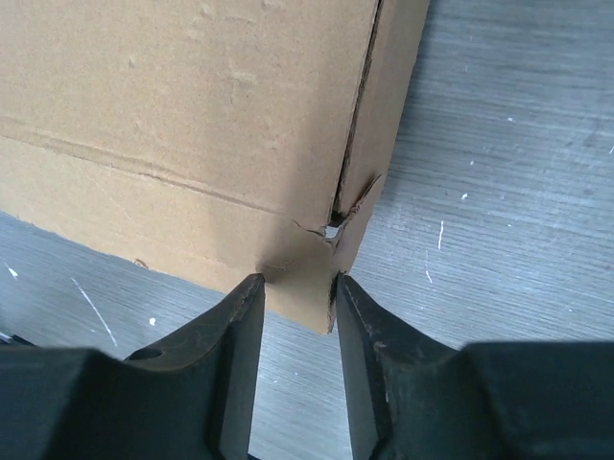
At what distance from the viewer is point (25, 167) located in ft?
0.600

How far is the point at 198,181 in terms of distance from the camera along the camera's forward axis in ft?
0.466

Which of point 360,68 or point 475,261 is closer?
point 360,68

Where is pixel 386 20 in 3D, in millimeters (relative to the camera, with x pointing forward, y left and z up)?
(107, -24, 61)

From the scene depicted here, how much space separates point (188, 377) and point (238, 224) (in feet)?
0.320

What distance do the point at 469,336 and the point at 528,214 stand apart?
8.1 centimetres

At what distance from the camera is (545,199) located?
180 millimetres

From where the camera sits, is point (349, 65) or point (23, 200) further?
point (23, 200)

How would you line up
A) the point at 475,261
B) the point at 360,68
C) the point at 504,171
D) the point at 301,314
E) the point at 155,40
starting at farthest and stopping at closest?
1. the point at 475,261
2. the point at 504,171
3. the point at 301,314
4. the point at 155,40
5. the point at 360,68

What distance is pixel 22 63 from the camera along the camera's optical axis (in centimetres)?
15.9

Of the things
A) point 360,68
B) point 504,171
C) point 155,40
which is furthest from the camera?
point 504,171

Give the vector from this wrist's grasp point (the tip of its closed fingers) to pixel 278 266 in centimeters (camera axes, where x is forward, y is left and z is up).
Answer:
(-0.4, 0.7, 0.5)

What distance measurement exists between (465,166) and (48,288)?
40.5 centimetres

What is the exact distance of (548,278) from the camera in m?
0.193

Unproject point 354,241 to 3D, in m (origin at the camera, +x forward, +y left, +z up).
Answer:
(0.155, -0.022, -0.003)

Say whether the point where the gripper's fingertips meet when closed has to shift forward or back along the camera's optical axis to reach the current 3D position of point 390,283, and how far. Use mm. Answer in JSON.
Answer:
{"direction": "forward", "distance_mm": 80}

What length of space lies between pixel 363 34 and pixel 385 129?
4.5cm

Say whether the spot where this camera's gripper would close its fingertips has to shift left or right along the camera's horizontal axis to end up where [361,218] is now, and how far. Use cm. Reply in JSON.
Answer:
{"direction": "right", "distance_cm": 2.6}

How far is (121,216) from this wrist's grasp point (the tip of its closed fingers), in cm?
8.7

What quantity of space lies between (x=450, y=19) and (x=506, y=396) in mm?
182

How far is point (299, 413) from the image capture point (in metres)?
0.306

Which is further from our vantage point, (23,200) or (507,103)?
(23,200)

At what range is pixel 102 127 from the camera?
0.152 m

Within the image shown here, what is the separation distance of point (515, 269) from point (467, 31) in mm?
121

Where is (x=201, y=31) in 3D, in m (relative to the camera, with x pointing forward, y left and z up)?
(0.125, 0.033, 0.068)

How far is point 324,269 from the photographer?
0.137 meters

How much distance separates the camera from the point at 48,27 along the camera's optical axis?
150 mm
